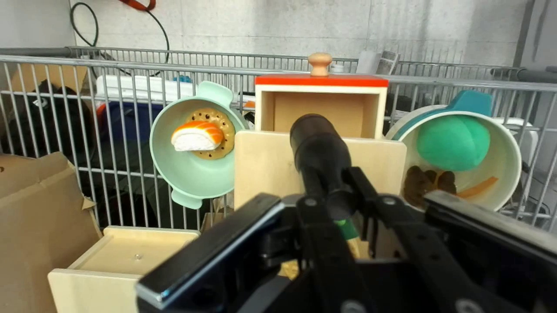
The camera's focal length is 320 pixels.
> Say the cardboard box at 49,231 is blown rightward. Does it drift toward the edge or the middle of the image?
The middle.
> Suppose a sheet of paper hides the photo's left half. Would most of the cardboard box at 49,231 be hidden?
Yes.
